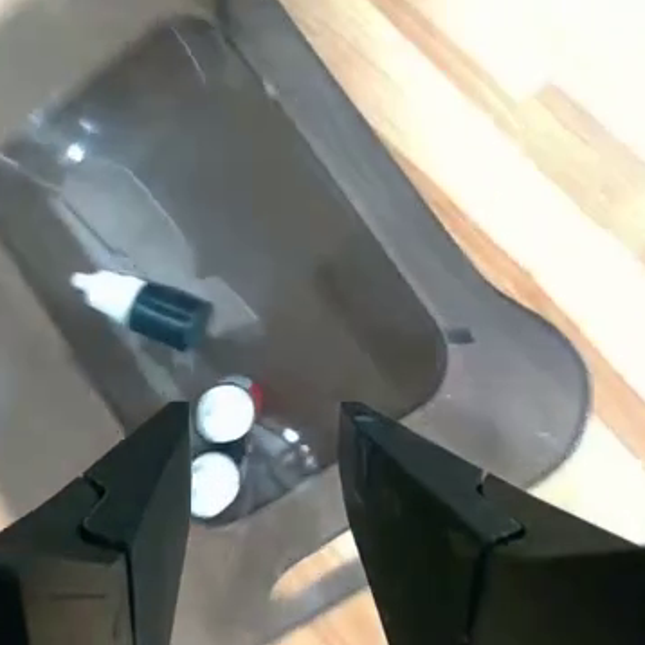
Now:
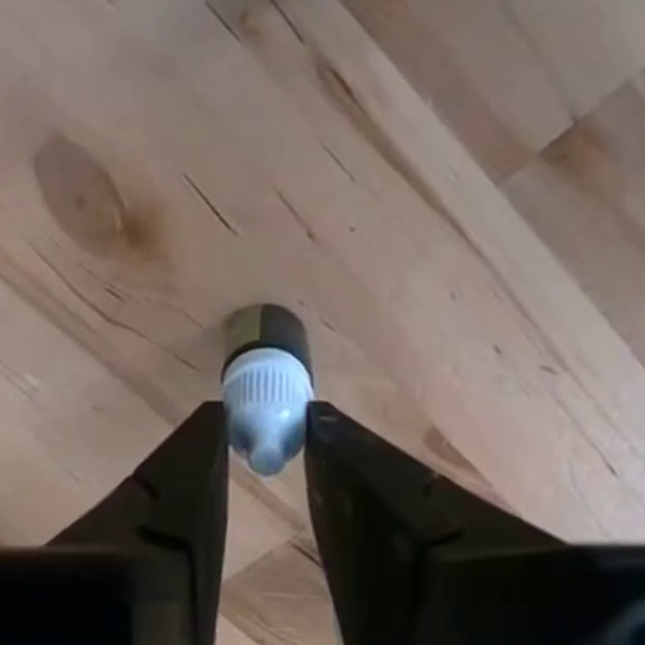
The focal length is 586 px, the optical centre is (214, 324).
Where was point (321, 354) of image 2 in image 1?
out of view
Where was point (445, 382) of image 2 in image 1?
out of view
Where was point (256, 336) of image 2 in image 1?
out of view
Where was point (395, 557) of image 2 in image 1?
on the gripper
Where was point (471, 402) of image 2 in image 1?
out of view
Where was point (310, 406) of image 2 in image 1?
on the gripper
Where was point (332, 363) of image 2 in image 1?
out of view
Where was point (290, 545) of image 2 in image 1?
out of view
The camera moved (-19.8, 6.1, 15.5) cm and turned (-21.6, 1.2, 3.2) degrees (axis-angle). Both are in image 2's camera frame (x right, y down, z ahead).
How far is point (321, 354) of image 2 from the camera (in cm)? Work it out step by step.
Match in image 1: out of view, so can't triangulate
Estimated depth ≈ 13.9 cm
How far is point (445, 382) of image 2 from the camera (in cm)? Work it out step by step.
Match in image 1: out of view, so can't triangulate
Estimated depth ≈ 13.7 cm
